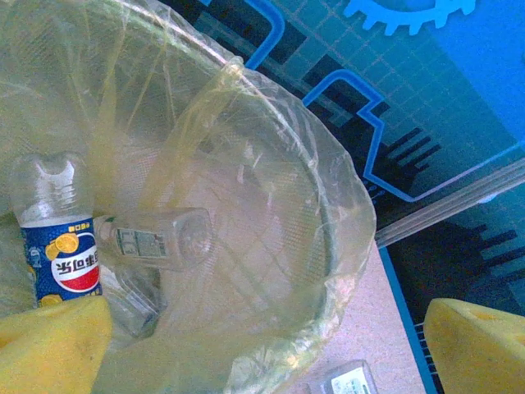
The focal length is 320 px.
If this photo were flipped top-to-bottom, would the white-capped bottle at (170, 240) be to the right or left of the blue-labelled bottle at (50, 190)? Right.
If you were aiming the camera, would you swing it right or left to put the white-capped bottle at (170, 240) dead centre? Left.
